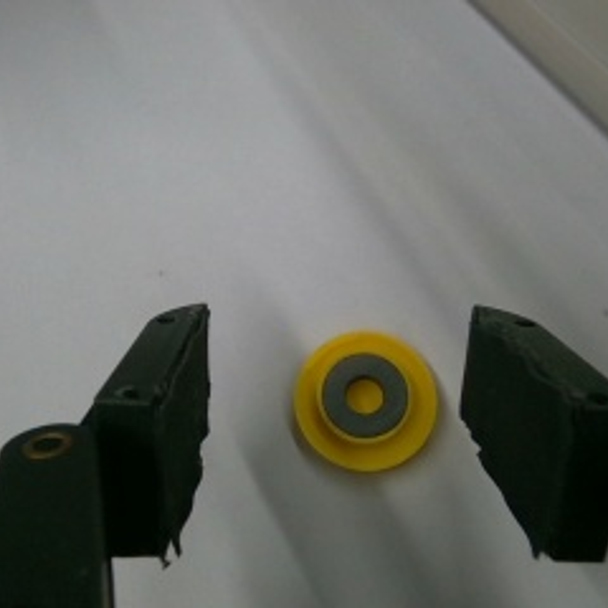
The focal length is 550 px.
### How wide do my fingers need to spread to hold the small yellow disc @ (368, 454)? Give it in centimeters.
Roughly 3.0 centimeters.

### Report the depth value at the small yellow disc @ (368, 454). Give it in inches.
The small yellow disc @ (368, 454) sits about 4.4 inches away.

